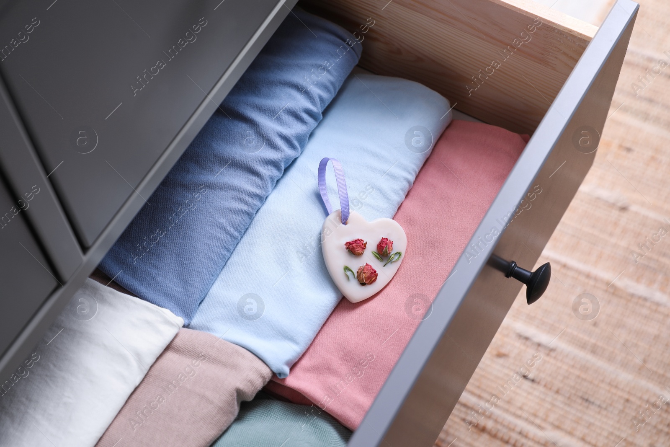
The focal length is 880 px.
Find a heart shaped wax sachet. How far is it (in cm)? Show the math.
Location: (354, 243)
Endpoints: (323, 158), (377, 291)
Apparent span = √((377 - 323)² + (291 - 158)²) = 144 px
True span ≈ 12.1 cm
Depth = focal length × true span / apparent span = 880 × 12.1 / 144 = 73.9 cm
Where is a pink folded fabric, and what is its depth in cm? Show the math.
Location: (413, 284)
Endpoints: (320, 407), (499, 128)
Apparent span = √((499 - 320)² + (407 - 128)²) = 331 px
True span ≈ 28.3 cm
Depth = focal length × true span / apparent span = 880 × 28.3 / 331 = 75.2 cm
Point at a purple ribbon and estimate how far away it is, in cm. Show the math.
Location: (339, 187)
Endpoints: (325, 157), (345, 224)
Apparent span = √((345 - 325)² + (224 - 157)²) = 70 px
True span ≈ 6.0 cm
Depth = focal length × true span / apparent span = 880 × 6.0 / 70 = 75.4 cm
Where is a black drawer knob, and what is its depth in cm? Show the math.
Location: (525, 276)
Endpoints: (490, 259), (546, 287)
Apparent span = √((546 - 490)² + (287 - 259)²) = 63 px
True span ≈ 4.6 cm
Depth = focal length × true span / apparent span = 880 × 4.6 / 63 = 64.3 cm
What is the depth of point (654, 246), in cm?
93.4
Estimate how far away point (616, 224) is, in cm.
94.3
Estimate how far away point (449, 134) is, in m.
0.830
